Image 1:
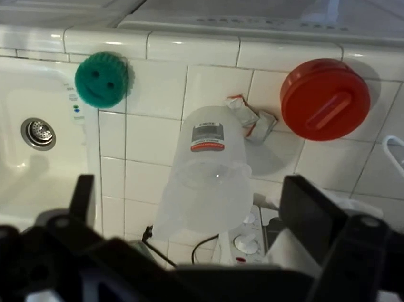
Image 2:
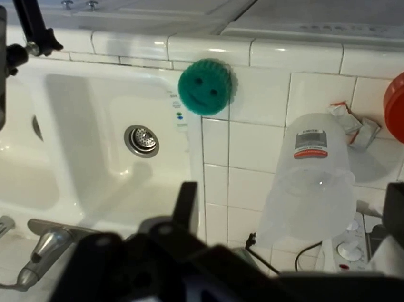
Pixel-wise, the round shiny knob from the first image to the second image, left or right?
right
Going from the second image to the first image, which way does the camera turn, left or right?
right
